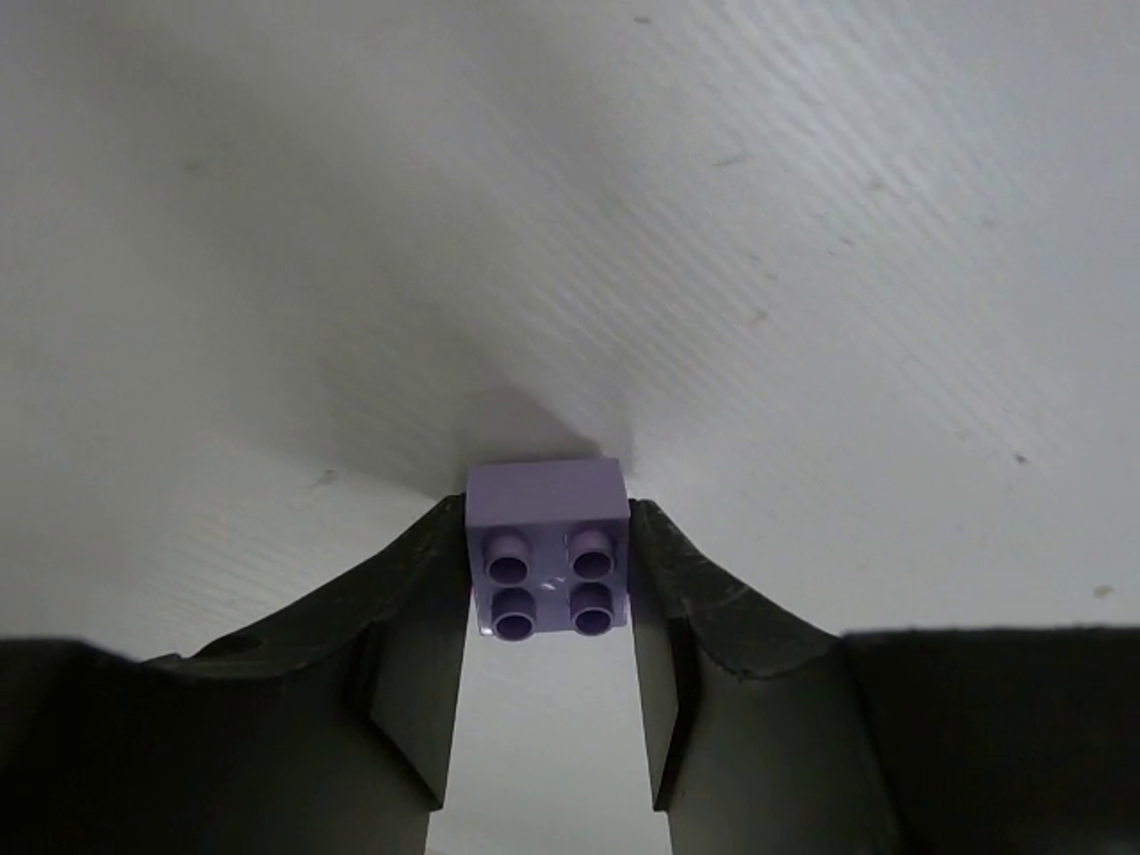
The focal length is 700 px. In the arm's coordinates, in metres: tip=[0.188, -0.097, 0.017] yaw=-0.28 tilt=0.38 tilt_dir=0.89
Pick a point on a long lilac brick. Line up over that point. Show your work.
Long lilac brick: pixel (547, 524)
Spot straight below the gripper: (547, 513)
Error right in the picture ≈ -0.002 m
Error up in the picture ≈ 0.009 m
Picture right, in the arm's axes = (cos(yaw), sin(yaw)) = (cos(-0.28), sin(-0.28)) = (0.961, -0.276)
Picture up, in the arm's axes = (-sin(yaw), cos(yaw)) = (0.276, 0.961)
Move = error right * picture right + error up * picture up = -0.002 * (0.961, -0.276) + 0.009 * (0.276, 0.961) = (0.001, 0.009) m
New position = tip + move = (0.188, -0.097) + (0.001, 0.009) = (0.189, -0.088) m
Length of the move = sqrt(0.001^2 + 0.009^2) = 0.009 m
Lined up before moving (within 0.02 m)? 0.009 < 0.02, so yes
